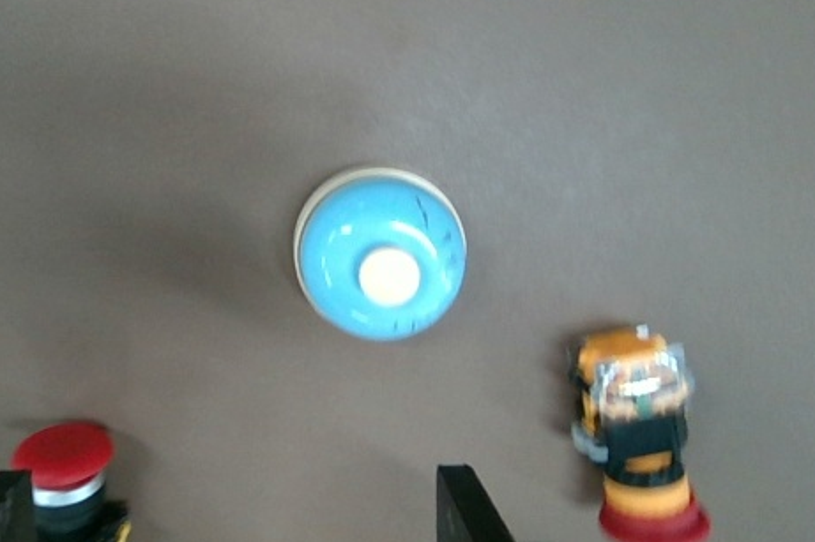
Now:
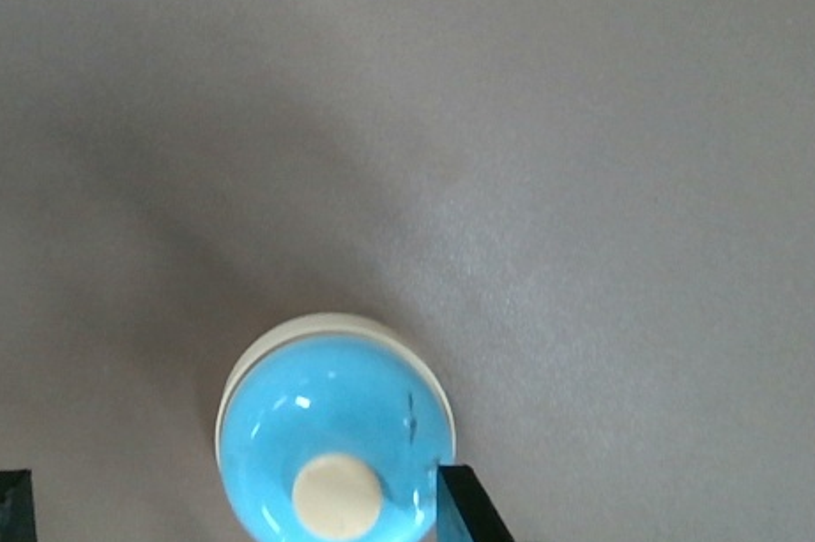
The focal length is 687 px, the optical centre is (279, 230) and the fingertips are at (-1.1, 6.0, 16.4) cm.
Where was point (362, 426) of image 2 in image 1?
[391, 228]
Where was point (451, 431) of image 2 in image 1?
[455, 216]
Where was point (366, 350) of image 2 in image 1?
[380, 182]
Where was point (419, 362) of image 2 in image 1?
[420, 180]
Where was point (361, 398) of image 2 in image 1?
[385, 211]
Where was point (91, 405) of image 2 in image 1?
[206, 291]
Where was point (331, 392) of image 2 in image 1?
[364, 215]
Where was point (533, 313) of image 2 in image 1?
[490, 122]
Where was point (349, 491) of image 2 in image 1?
[395, 270]
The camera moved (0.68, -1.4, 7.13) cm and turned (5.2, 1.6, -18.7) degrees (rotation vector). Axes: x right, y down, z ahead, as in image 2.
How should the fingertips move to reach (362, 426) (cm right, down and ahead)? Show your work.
Match in image 1: (391, 228)
Lens distortion: small
With the camera's turn undone = (391, 228) rotated by (-5.2, -1.6, 18.7) degrees = (357, 322)
Disparity in y = 322 - 426 = -104 px
Pixels from centre = 322 - 230 = 92 px
Depth = (focal length · move down - pixels from centre · move ahead) / disparity = (687 · (-1.4) - 92 · 7.13) / (-104) = (-961.8 - 655.96) / (-104) = -1617.76 / (-104) = 15.6 cm
Right of the camera = (x - centre x) · depth / focal length = (362 - 279) · 15.6 / 687 = 1.9 cm
Down from the camera = (y - centre y) · depth / focal length = (426 - 230) · 15.6 / 687 = 4.5 cm
From the fingertips = (right, down, depth) - fingertips = (1.9, 4.5, 15.6) - (-1.1, 6.0, 16.4) = (3.0, -1.5, -0.8) cm
Is that point where the fingertips would close? maybe
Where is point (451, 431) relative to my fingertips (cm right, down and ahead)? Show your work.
Match in image 1: (455, 216)
Lens distortion: small
With the camera's turn undone = (455, 216) rotated by (-5.2, -1.6, 18.7) degrees = (421, 331)
Disparity in y = 331 - 431 = -100 px
Pixels from centre = 331 - 230 = 101 px
Depth = (focal length · move down - pixels from centre · move ahead) / disparity = (687 · (-1.4) - 101 · 7.13) / (-100) = (-961.8 - 720.13) / (-100) = -1681.93 / (-100) = 16.8 cm
Right of the camera = (x - centre x) · depth / focal length = (451 - 279) · 16.8 / 687 = 4.2 cm
Down from the camera = (y - centre y) · depth / focal length = (431 - 230) · 16.8 / 687 = 4.9 cm
From the fingertips = (right, down, depth) - fingertips = (4.2, 4.9, 16.8) - (-1.1, 6.0, 16.4) = (5.3, -1.1, 0.4) cm
Is that point where the fingertips would close? no
